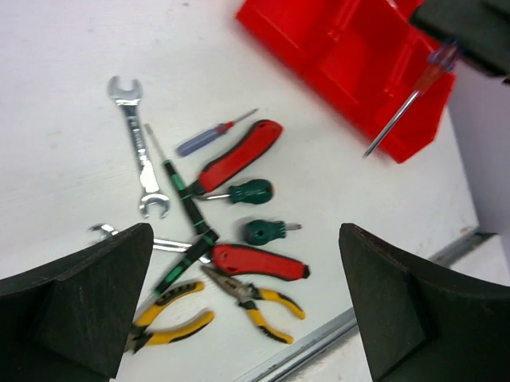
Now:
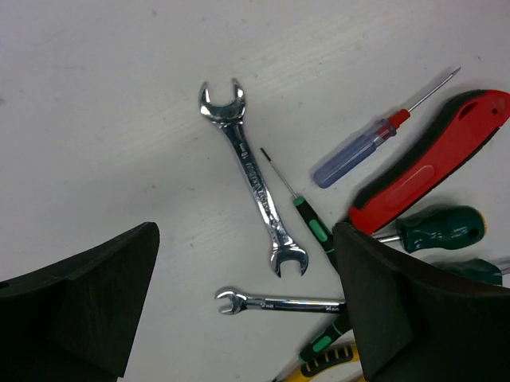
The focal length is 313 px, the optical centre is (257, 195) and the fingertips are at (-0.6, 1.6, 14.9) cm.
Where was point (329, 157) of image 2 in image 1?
[188, 139]
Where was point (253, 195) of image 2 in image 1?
[135, 153]
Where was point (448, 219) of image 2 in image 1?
[254, 183]
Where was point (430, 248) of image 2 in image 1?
[245, 202]
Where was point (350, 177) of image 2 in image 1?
[200, 154]
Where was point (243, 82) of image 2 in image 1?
[141, 83]
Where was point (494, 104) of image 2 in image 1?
[273, 126]
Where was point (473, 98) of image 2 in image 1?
[264, 121]
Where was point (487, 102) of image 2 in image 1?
[270, 124]
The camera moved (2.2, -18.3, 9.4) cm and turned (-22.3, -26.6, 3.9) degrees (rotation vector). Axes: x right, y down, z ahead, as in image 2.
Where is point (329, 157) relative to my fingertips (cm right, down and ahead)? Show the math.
Same point in image 1: (188, 139)
Lens distortion: small
Corrected for the turn = (188, 139) rotated by (22.3, 26.6, -3.9) degrees = (330, -6)
Disparity in y = -6 - 157 = -163 px
Pixels from centre = -6 - 195 = -201 px
Depth = (focal length * move down - pixels from centre * move ahead) / disparity = (313 * (-18.3) - (-201) * 9.4) / (-163) = (-5727.9 - (-1889.4)) / (-163) = -3838.5 / (-163) = 23.5 cm
Right of the camera = (x - centre x) * depth / focal length = (329 - 257) * 23.5 / 313 = 5.4 cm
Down from the camera = (y - centre y) * depth / focal length = (157 - 195) * 23.5 / 313 = -2.9 cm
From the fingertips = (right, down, depth) - fingertips = (5.4, -2.9, 23.5) - (-0.6, 1.6, 14.9) = (6.0, -4.5, 8.6) cm
Between the fingers? no
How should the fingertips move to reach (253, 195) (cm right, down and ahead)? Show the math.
Same point in image 1: (135, 153)
Lens distortion: small
Corrected for the turn = (135, 153) rotated by (22.3, 26.6, -3.9) degrees = (275, 26)
Disparity in y = 26 - 195 = -169 px
Pixels from centre = 26 - 195 = -169 px
Depth = (focal length * move down - pixels from centre * move ahead) / disparity = (313 * (-18.3) - (-169) * 9.4) / (-169) = (-5727.9 - (-1588.6)) / (-169) = -4139.3 / (-169) = 24.5 cm
Right of the camera = (x - centre x) * depth / focal length = (253 - 257) * 24.5 / 313 = -0.3 cm
Down from the camera = (y - centre y) * depth / focal length = (195 - 195) * 24.5 / 313 = 0.0 cm
From the fingertips = (right, down, depth) - fingertips = (-0.3, 0.0, 24.5) - (-0.6, 1.6, 14.9) = (0.3, -1.6, 9.6) cm
Between the fingers? no
